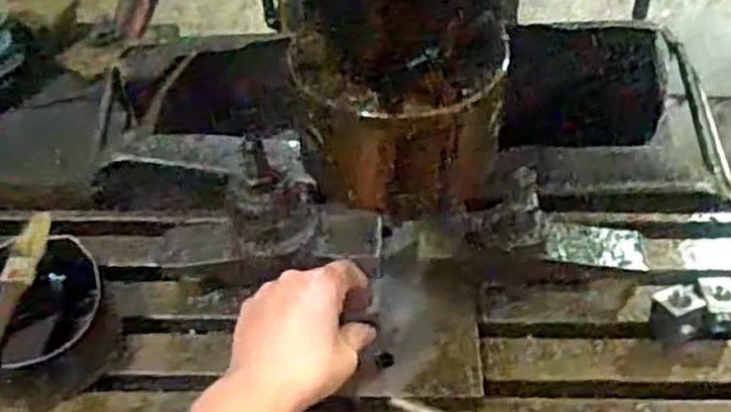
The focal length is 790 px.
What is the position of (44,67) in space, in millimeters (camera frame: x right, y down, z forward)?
(-607, -258, 1508)

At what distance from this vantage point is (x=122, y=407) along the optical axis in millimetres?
537

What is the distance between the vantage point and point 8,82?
4.799ft

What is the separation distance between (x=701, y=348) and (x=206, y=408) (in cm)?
34.8

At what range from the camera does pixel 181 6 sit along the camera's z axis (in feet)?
5.939

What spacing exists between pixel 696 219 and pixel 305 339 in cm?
36.3

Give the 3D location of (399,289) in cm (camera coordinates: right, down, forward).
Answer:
(2.4, 6.0, 55.6)

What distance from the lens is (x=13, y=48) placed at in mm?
1457

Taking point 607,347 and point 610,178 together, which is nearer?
point 607,347

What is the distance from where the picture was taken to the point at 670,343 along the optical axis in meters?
0.546

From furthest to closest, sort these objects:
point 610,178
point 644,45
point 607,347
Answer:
point 644,45 > point 610,178 > point 607,347

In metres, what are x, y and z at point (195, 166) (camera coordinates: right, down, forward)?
(-0.149, -0.033, 0.691)

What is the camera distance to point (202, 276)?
590 mm

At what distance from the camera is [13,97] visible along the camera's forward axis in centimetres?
146.6

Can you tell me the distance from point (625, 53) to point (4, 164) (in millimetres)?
1170

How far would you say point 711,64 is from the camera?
1.771 m

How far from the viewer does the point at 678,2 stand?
1673mm

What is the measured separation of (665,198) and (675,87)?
17.1cm

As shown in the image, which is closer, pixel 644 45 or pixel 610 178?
pixel 610 178

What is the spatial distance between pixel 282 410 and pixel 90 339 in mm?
190

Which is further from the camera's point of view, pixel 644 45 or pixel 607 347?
pixel 644 45

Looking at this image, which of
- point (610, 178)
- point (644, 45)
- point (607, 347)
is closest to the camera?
point (607, 347)

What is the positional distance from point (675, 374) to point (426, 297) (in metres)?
0.177
